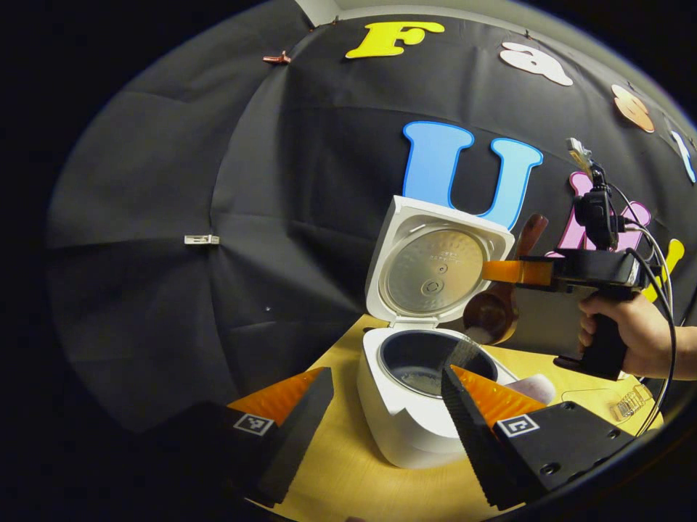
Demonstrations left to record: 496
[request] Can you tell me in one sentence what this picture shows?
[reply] A wide-angle view shows an open white rice cooker on a wooden table, with gripper jaws in front, a hand holding another gripper device on the right, and colourful letters on a black backdrop.
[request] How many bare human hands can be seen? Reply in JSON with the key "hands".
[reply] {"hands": 1}
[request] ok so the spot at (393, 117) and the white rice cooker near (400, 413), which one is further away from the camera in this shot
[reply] The spot at (393, 117)
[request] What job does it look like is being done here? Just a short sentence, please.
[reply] Someone seems to be using hand-held grippers to work with a kitchen appliance and a brown utensil.
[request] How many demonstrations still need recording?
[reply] 496 demonstrations
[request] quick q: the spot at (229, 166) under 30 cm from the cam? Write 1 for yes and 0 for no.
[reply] 0
